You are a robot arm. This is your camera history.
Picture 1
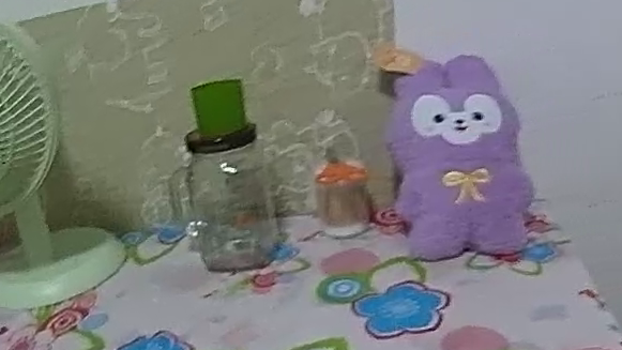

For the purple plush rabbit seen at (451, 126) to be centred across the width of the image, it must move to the left.
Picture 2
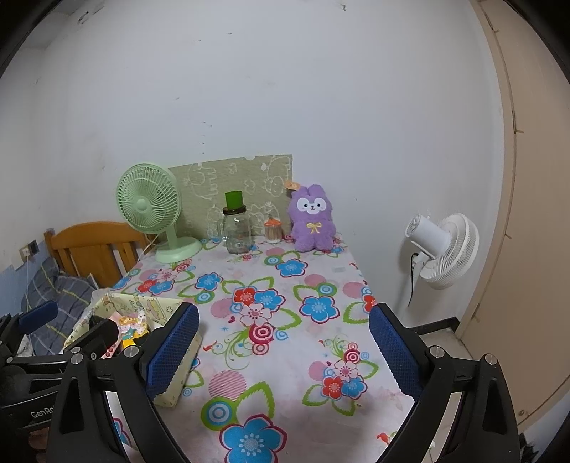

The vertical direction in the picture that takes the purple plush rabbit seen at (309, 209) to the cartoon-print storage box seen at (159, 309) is down.
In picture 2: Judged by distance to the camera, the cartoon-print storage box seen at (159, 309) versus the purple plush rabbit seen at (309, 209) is closer.
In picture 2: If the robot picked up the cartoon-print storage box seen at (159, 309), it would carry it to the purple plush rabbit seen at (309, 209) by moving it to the right in the frame.
